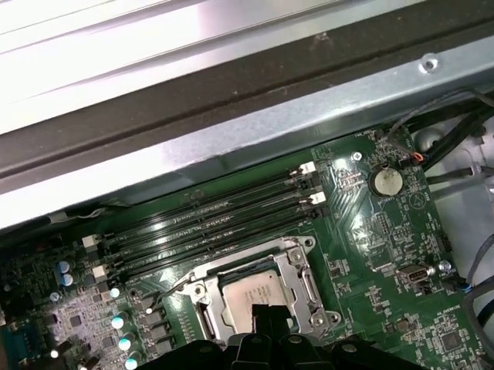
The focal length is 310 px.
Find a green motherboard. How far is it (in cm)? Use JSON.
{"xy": [326, 230], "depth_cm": 21.5}
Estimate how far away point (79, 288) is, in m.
0.21
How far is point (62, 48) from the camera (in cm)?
23.9
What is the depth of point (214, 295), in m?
0.20
